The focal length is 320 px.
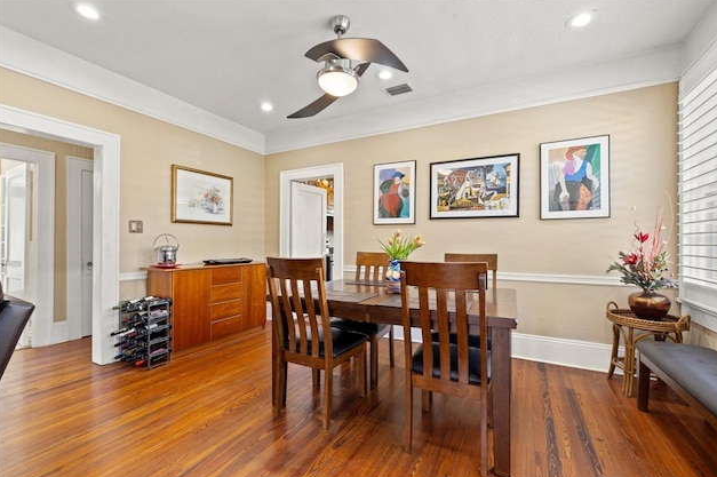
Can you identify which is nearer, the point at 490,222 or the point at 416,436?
the point at 416,436

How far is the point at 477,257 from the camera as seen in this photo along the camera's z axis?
277cm

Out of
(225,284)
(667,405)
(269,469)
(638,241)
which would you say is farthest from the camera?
(225,284)

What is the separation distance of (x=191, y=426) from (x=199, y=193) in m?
2.80

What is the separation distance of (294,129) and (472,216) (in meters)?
2.76

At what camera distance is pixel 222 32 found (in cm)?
252

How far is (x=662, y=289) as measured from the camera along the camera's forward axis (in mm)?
2704

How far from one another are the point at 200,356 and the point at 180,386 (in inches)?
27.6

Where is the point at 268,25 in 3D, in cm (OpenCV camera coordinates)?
(-68, -159, 243)

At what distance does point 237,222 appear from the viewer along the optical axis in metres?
4.56

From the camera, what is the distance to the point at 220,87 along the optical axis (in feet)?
11.3

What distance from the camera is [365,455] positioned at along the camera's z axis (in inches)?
69.2

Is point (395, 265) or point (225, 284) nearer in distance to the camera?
point (395, 265)

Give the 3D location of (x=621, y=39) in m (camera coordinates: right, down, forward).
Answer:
(2.10, -1.58, 2.56)

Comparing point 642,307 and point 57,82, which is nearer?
point 642,307

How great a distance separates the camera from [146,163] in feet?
11.5

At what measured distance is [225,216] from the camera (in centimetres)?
437

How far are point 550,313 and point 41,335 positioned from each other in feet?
17.6

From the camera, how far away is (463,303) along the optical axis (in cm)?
161

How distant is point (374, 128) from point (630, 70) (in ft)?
8.22

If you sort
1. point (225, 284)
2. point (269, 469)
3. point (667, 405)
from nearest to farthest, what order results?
1. point (269, 469)
2. point (667, 405)
3. point (225, 284)

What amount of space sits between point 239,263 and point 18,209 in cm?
250

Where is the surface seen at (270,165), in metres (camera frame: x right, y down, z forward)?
(-1.33, -1.11, 4.90)
